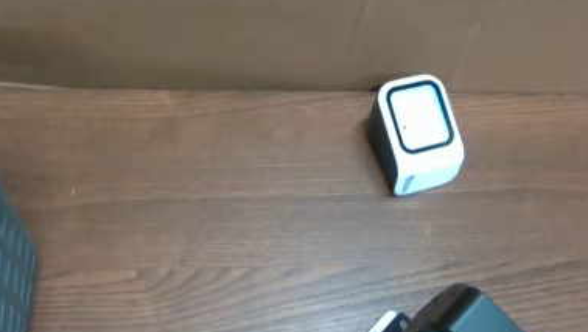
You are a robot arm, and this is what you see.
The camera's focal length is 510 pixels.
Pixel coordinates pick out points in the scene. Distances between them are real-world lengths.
The distance separating pixel [103, 134] and pixel [413, 190] is roughly 40.1 cm.
A string stretched from pixel [39, 257] to pixel [400, 215] would measure 42.4 cm.
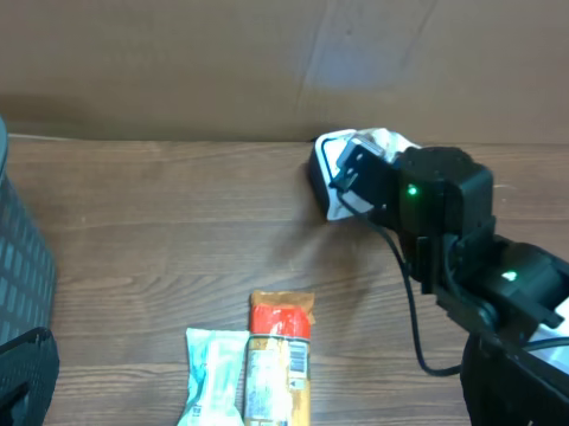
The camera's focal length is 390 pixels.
The distance separating pixel [384, 118] and pixel [360, 101] is roughly 7.1 cm.
A string stretched from pixel [95, 305] to pixel [375, 173] would measure 41.8 cm.
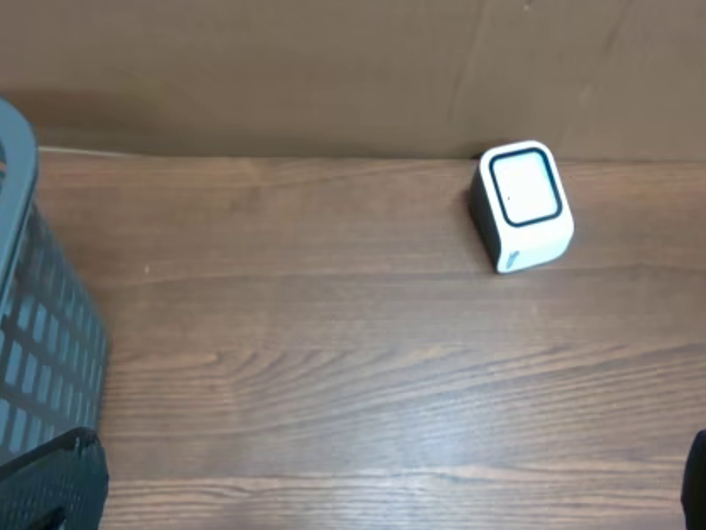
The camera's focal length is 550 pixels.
The distance separating pixel [231, 388] and pixel [56, 78] is roughly 38.2 cm.
A string stretched from pixel [388, 414] to pixel [647, 46] would measure 46.7 cm.
